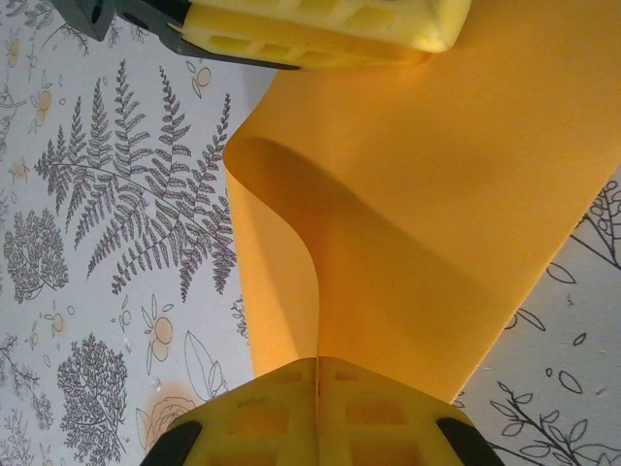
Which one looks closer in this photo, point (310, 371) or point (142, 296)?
point (310, 371)

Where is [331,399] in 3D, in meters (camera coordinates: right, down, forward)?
(0.003, 0.031, 0.070)

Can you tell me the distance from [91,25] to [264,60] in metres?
0.043

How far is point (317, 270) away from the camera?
3.71 inches

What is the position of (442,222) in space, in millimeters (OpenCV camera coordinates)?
(28, -2, 81)

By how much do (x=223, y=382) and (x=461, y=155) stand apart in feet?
0.351

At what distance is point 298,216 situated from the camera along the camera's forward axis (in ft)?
0.319

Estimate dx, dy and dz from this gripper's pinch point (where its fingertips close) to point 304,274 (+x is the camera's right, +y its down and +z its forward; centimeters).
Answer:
(-0.3, -2.5, 0.2)

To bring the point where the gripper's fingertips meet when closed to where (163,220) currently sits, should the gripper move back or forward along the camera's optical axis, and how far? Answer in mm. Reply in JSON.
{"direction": "forward", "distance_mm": 59}

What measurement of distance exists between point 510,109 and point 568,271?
0.038 meters

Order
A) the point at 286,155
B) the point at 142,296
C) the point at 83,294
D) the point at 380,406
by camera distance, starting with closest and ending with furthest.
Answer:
the point at 380,406 → the point at 286,155 → the point at 142,296 → the point at 83,294

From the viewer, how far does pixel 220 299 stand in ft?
0.442

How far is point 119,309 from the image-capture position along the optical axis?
16.5 centimetres

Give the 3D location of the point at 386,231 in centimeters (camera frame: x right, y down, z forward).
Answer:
(1.7, 0.0, 8.7)

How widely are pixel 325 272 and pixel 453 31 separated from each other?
0.191 feet

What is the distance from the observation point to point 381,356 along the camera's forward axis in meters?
0.086

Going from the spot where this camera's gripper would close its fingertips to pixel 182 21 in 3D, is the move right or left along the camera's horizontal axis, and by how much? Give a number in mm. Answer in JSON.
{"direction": "left", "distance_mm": 29}

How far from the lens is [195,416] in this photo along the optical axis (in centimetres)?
6.5

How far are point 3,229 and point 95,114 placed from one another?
110 millimetres

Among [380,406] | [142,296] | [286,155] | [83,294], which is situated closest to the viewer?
[380,406]

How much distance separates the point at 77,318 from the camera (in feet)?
0.596

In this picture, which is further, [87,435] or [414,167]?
[87,435]

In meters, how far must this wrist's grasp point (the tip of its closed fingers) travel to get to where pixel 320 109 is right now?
0.067

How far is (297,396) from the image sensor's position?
0.233 ft

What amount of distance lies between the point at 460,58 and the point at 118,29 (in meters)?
0.166

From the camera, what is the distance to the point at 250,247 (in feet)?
0.396
